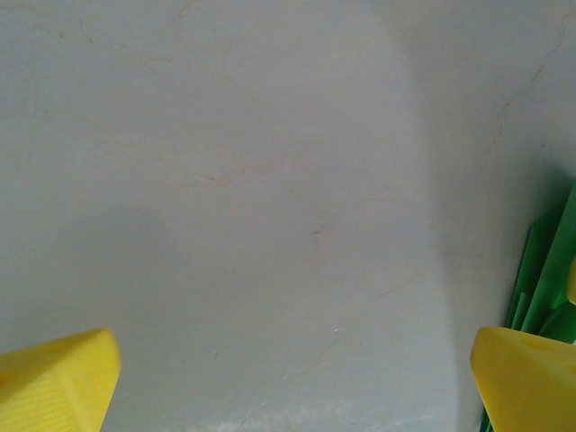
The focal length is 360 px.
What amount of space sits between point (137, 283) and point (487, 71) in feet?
0.746

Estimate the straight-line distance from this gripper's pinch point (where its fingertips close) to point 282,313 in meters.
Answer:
0.058

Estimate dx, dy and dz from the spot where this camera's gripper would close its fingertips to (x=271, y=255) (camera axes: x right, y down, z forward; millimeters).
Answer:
(-9, -18, 57)

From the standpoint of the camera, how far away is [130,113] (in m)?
0.130

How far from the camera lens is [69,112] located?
12.2cm

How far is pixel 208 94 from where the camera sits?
0.142 metres

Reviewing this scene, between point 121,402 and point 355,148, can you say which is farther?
point 355,148

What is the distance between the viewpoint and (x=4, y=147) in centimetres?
11.4

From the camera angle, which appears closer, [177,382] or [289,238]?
[177,382]

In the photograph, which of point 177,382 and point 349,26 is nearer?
point 177,382

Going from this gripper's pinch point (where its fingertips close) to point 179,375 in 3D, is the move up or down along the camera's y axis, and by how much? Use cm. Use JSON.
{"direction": "down", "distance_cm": 2.6}

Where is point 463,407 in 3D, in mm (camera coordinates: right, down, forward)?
(97, 106, 193)

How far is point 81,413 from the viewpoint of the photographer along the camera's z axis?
79 millimetres

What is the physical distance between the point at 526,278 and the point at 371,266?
4.51 inches

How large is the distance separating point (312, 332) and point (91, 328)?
87mm

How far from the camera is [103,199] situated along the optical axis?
0.125 meters

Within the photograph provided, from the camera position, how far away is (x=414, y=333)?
0.181 meters

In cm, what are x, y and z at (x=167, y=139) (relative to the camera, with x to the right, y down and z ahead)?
(-4.6, -2.9, 13.5)

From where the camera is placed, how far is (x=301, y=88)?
0.526ft

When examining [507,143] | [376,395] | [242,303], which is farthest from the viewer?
[507,143]

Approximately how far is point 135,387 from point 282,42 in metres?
0.152

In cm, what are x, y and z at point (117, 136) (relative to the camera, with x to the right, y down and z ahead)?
(-6.2, -2.9, 12.8)

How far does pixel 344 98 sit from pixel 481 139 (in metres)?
0.097

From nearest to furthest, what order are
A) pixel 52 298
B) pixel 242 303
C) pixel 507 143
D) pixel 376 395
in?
pixel 52 298
pixel 242 303
pixel 376 395
pixel 507 143

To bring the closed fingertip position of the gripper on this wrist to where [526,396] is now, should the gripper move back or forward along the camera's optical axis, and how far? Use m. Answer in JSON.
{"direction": "back", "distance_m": 0.020}

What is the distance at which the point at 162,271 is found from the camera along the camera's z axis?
0.433 ft

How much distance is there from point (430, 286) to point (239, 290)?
105 mm
